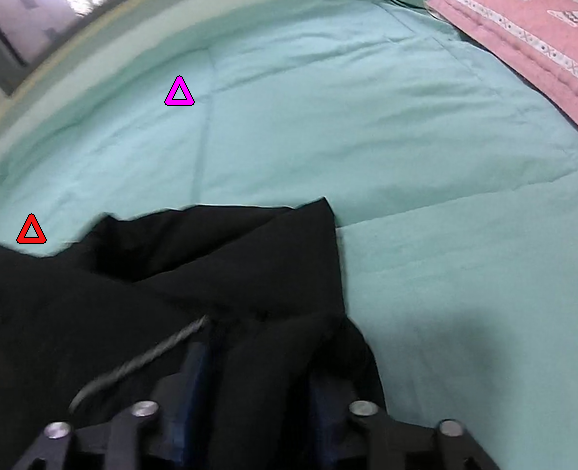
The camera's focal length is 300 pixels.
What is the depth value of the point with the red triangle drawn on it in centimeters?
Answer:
approximately 41.5cm
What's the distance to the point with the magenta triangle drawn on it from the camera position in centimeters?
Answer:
approximately 50.9cm
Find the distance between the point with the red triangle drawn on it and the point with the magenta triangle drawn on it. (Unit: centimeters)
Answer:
approximately 38.7cm
